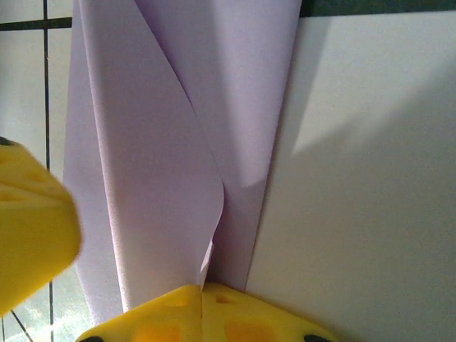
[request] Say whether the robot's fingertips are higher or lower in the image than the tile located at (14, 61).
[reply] lower
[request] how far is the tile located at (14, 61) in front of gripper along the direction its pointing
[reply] about 0.115 meters
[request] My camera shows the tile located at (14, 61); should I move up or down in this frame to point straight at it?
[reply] up
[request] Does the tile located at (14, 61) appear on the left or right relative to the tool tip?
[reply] left
